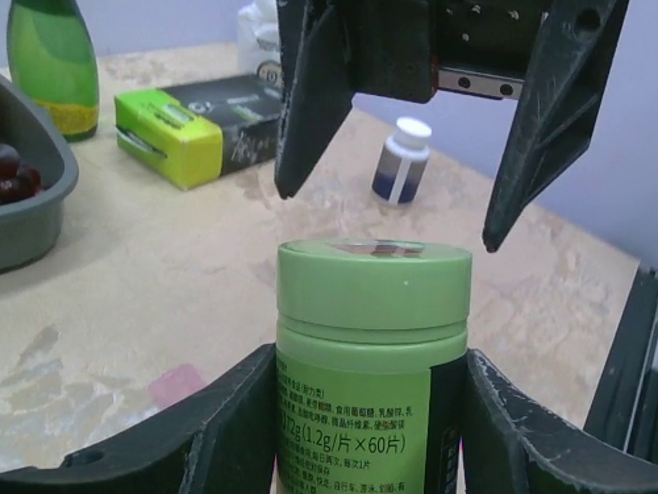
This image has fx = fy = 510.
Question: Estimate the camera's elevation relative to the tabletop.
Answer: about 29.1 centimetres

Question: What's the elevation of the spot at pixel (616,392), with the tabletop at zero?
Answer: about 0.0 centimetres

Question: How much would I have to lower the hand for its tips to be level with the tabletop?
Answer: about 18.0 centimetres

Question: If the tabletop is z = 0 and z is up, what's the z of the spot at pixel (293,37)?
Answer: about 22.7 centimetres

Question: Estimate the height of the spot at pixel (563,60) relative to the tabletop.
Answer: about 25.7 centimetres

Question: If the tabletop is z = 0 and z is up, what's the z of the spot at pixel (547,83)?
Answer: about 24.9 centimetres

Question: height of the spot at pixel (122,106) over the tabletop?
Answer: about 4.8 centimetres

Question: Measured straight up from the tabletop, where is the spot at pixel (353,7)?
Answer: about 23.8 centimetres

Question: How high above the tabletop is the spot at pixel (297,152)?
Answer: about 18.9 centimetres

